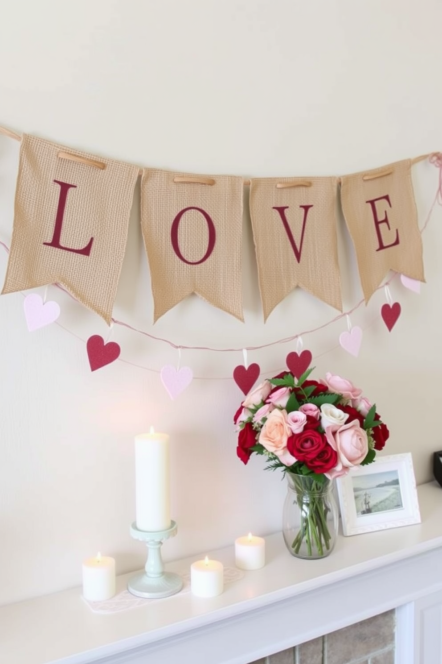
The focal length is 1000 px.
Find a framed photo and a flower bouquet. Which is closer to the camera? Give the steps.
Framed photo: pixel (379, 495), depth ≈ 223.0 cm
Flower bouquet: pixel (309, 444), depth ≈ 194.1 cm
Compare the depths: 194.1 < 223.0
Closer to the camera: flower bouquet
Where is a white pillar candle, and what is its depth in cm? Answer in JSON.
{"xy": [152, 481], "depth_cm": 190.8}
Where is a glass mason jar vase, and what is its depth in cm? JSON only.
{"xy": [309, 516], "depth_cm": 206.2}
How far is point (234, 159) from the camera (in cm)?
207.5
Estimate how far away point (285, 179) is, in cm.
210.8
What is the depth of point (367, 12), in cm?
224.4
